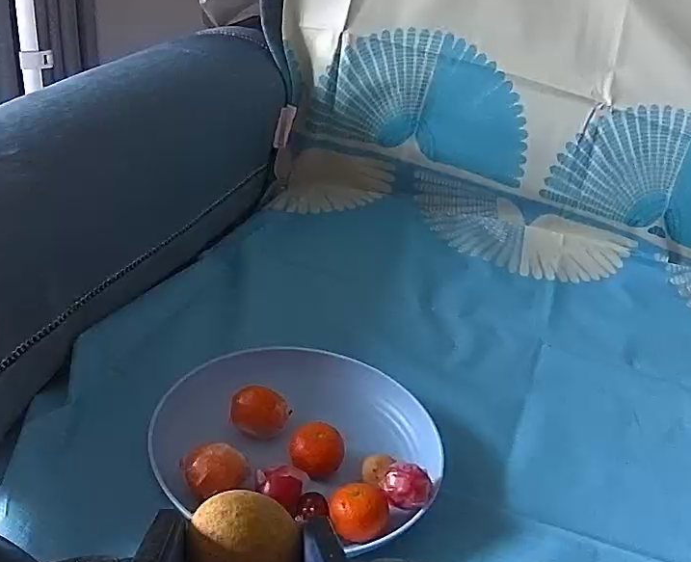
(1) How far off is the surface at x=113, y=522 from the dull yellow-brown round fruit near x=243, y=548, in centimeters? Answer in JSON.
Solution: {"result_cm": 32.8}
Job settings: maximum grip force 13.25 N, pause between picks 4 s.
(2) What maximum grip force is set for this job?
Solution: 13.25 N
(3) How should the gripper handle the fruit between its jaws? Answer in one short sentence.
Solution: Hold it gently but firmly so it doesn't get bruised or slip out.
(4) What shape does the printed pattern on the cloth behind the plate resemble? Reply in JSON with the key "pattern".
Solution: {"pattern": "fans with scalloped edges"}
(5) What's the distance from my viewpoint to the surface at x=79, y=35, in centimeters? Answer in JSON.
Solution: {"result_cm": 114.5}
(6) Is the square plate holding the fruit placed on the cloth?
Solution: The plate is round, not square.
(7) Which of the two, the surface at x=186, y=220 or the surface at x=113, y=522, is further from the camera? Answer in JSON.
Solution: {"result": "surface at x=186, y=220"}
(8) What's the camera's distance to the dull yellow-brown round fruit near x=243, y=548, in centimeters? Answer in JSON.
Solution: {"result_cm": 11.9}
